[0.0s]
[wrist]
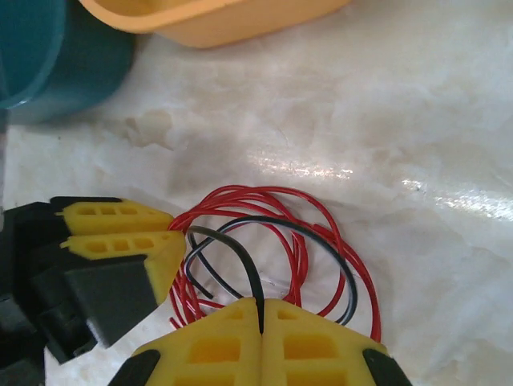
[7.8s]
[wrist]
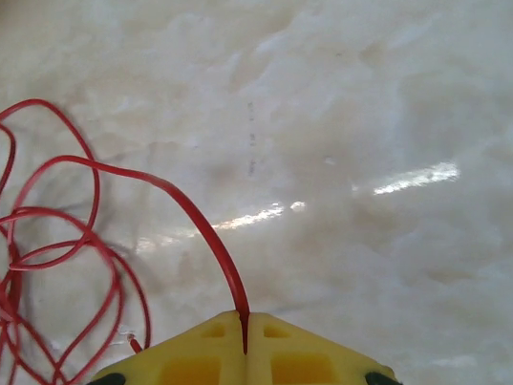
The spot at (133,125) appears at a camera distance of 8.4 in.
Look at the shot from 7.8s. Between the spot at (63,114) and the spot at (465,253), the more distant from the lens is the spot at (63,114).
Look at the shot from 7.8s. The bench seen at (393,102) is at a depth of 7.5 in.
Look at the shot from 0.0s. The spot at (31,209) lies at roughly 6.6 in from the camera.
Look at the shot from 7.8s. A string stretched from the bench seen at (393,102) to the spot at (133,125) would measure 5.6 in.
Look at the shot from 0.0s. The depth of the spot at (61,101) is 7.5 in.
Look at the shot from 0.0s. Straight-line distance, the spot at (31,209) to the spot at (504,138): 9.7 in.
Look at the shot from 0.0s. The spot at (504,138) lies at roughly 6.0 in from the camera.
